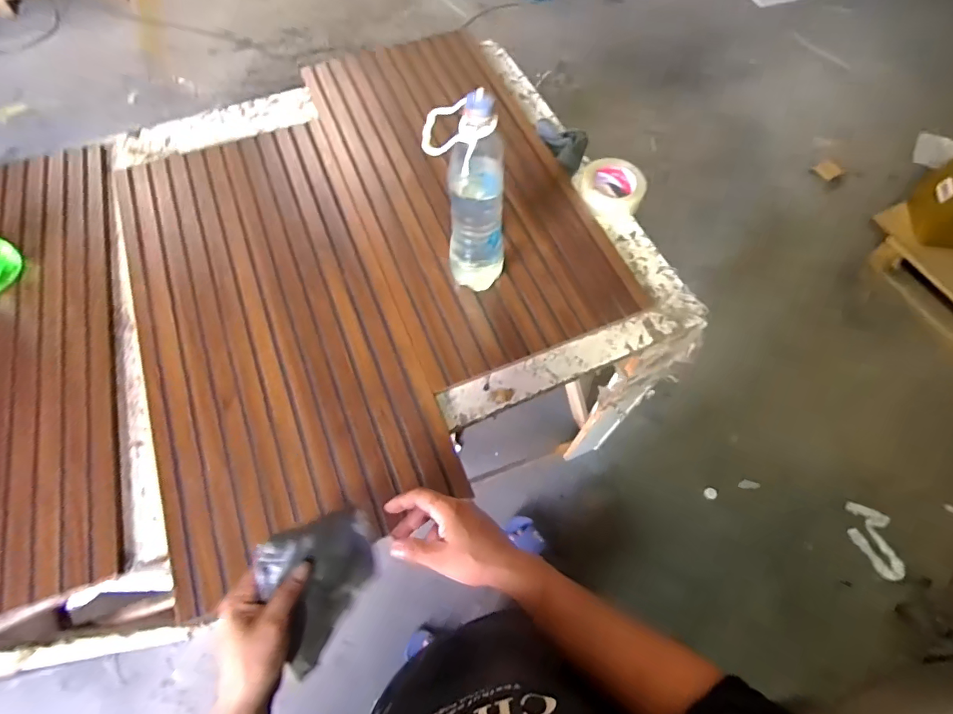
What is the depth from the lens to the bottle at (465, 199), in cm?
60.8
